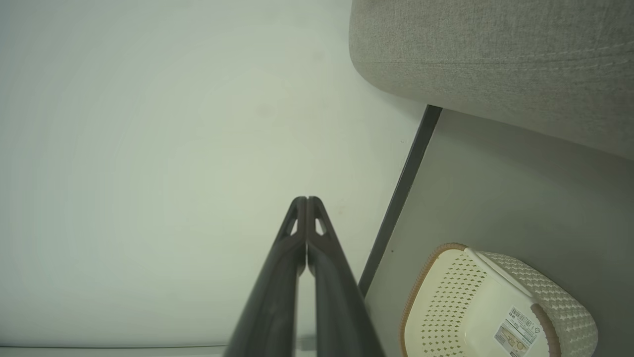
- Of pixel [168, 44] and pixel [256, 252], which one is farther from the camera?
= pixel [256, 252]
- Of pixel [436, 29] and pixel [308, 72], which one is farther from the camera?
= pixel [308, 72]
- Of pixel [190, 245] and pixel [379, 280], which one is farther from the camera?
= pixel [379, 280]
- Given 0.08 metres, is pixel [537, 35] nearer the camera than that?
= no
